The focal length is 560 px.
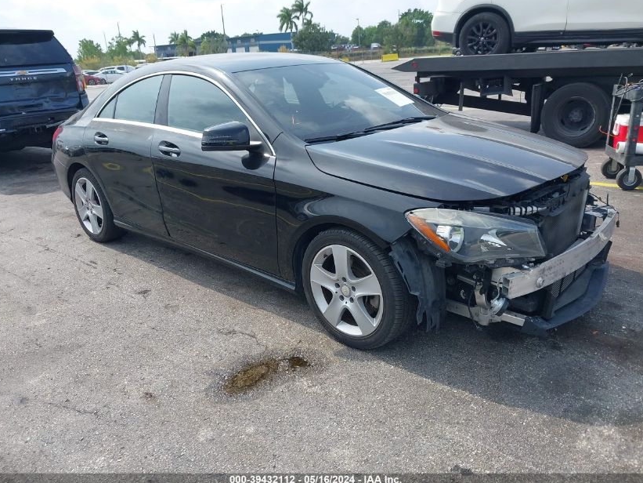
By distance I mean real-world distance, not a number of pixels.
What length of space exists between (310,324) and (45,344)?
5.58 feet

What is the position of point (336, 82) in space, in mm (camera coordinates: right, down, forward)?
(110, -1178, 4171)

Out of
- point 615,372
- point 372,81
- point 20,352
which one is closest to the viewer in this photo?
point 615,372

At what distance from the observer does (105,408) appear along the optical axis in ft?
9.54

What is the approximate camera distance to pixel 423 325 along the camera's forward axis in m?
3.17

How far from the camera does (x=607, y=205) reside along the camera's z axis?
3730 millimetres

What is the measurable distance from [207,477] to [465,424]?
47.3 inches

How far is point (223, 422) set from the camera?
108 inches

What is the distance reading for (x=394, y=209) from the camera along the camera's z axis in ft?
9.50

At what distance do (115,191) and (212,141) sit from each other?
5.81ft

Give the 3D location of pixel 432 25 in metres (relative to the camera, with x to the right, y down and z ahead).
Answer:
(1.89, -3.66, 9.52)

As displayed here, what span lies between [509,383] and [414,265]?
79 centimetres

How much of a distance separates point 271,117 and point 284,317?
1.31 meters

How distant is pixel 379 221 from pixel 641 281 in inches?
88.7

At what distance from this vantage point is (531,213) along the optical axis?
288 cm

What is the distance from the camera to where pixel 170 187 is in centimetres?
412

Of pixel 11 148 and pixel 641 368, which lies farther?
pixel 11 148

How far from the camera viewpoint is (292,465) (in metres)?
2.46

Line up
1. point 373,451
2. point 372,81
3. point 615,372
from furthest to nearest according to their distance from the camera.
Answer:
point 372,81, point 615,372, point 373,451

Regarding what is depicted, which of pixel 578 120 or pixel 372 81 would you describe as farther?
pixel 578 120

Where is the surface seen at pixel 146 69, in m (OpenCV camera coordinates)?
(-1.45, -1.42, 4.63)

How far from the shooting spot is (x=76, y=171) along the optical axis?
525cm

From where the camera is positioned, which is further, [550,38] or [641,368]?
[550,38]
